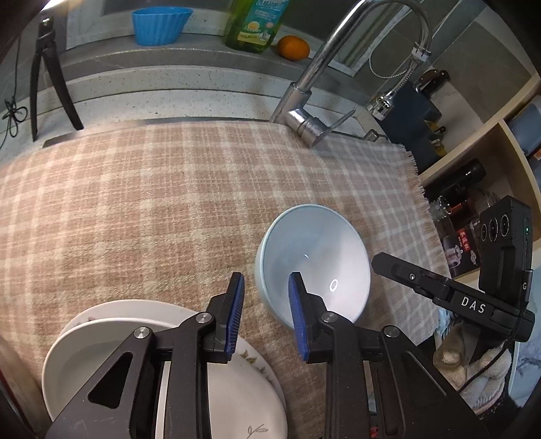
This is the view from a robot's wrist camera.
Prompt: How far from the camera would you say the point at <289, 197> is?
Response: 24.6 centimeters

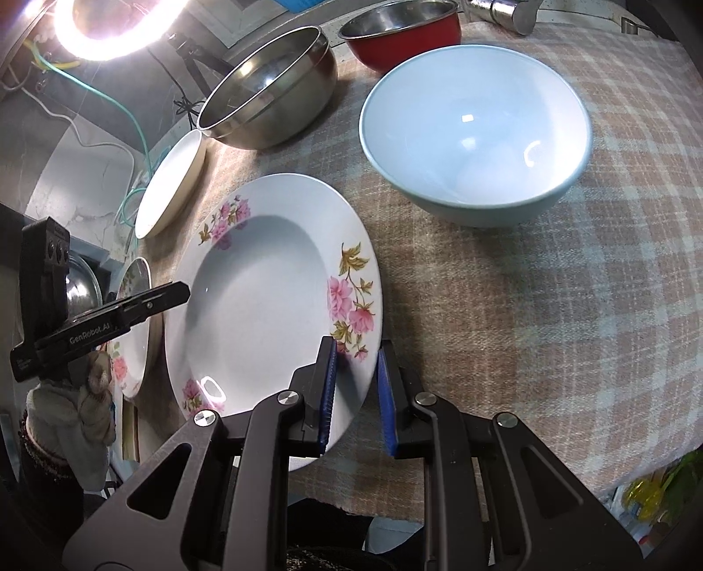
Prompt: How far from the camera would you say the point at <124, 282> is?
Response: 28.3 centimeters

